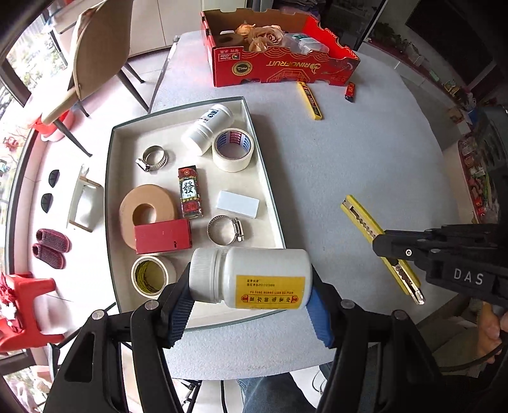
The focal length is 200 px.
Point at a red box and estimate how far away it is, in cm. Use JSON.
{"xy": [161, 237], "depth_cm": 19.3}
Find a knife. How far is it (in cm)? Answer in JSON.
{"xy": [365, 222], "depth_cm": 15.2}
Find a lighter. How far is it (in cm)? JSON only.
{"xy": [349, 92], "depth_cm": 30.6}
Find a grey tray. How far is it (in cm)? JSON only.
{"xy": [109, 191], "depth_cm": 20.1}
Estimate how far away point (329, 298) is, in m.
0.08
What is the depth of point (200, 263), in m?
0.09
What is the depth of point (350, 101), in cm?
31.0
